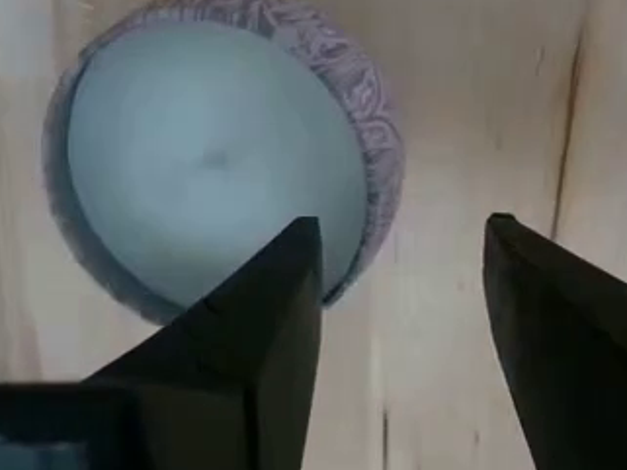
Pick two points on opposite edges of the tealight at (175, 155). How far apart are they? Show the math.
True span ≈ 7.1 cm
Endpoints: (46, 169), (400, 131)
Apparent span = √((400 - 46)² + (169 - 131)²) = 356 px
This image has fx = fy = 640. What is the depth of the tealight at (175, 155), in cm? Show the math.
Distance from the camera = focal length · true span / apparent span = 640 · 7.1 / 356 = 12.8 cm
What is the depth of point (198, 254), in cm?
13.1
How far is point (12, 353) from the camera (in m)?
0.17
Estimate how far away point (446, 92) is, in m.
0.13
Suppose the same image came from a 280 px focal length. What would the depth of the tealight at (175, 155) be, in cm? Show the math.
Distance from the camera = focal length · true span / apparent span = 280 · 7.1 / 356 = 5.6 cm
